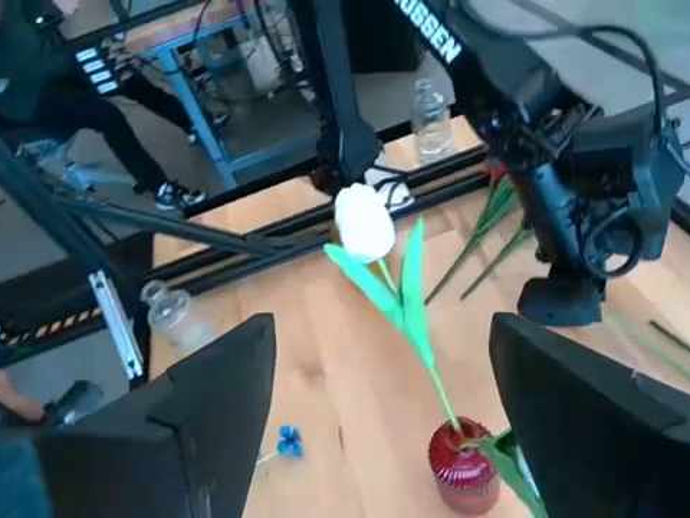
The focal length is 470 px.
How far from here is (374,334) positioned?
59.7 centimetres

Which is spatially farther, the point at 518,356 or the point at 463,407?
the point at 463,407

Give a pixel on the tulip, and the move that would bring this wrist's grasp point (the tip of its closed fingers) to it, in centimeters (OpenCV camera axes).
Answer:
(365, 223), offset (0.4, -3.9, 17.1)

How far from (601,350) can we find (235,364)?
534 mm

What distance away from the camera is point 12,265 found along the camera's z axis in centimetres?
224.7

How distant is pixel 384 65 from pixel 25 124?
6.172ft

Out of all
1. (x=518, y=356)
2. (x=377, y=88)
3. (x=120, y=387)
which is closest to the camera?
(x=518, y=356)

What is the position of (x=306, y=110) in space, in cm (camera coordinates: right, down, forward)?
(-19.2, -74.5, 232.5)

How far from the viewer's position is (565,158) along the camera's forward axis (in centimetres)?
38.5

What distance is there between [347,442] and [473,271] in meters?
0.273

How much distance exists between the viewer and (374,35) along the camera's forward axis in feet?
8.505

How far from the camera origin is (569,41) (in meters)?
2.553

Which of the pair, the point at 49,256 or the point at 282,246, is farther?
the point at 49,256

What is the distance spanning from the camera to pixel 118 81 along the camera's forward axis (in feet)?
5.957

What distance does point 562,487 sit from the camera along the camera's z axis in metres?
0.078

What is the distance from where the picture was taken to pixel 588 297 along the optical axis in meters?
0.410

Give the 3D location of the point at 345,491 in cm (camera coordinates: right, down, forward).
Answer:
(0.1, 24.0, 48.3)

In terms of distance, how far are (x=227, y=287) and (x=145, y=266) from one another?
0.147 metres
